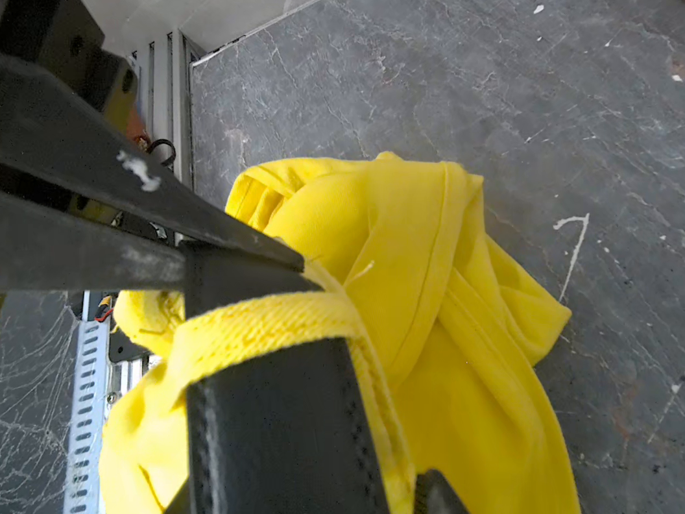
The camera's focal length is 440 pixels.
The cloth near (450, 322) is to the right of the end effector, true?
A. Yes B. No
A
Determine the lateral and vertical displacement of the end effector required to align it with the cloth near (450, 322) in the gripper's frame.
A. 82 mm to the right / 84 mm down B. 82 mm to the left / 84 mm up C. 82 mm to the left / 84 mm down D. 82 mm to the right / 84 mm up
A
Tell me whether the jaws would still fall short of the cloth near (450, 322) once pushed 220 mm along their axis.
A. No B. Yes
A
